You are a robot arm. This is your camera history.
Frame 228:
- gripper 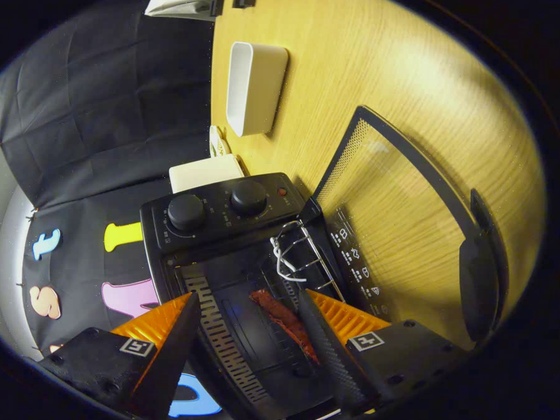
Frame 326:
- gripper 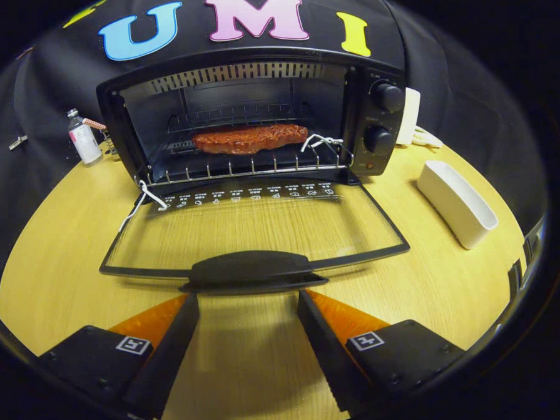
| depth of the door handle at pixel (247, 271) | 0.130 metres |
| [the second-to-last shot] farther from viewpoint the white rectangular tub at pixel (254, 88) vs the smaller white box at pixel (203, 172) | The smaller white box |
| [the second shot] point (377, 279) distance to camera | 0.157 metres |
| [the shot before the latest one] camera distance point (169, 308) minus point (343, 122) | -0.052 metres |
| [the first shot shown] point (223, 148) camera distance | 0.438 metres |
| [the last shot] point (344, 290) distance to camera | 0.152 metres |
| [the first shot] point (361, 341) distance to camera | 0.067 metres |
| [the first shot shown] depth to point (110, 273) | 0.601 metres |
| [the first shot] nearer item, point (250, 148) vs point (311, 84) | Point (311, 84) |
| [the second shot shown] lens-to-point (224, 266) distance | 0.133 metres |
